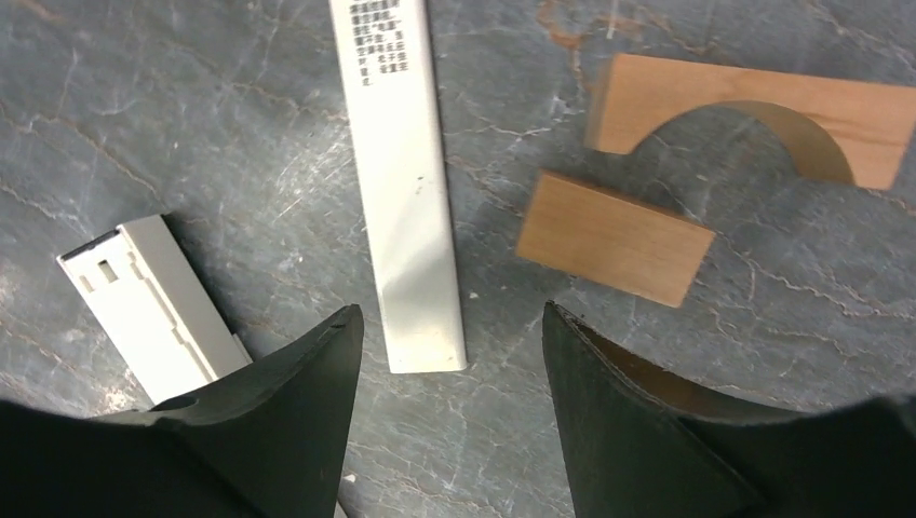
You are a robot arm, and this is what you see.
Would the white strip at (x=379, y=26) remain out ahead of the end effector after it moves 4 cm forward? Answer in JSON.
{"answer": true}
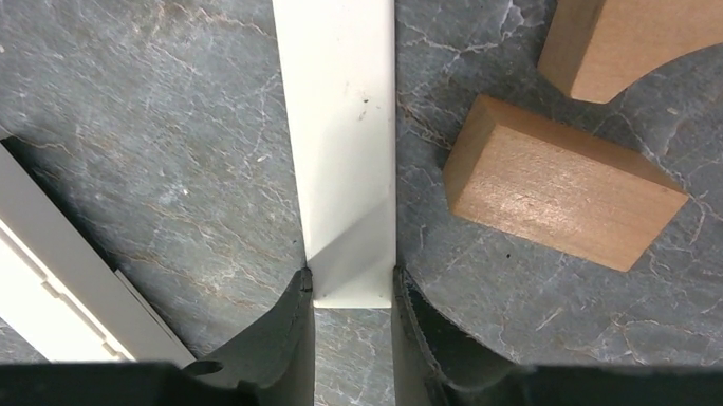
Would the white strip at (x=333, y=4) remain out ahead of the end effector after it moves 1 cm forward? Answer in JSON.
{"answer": true}
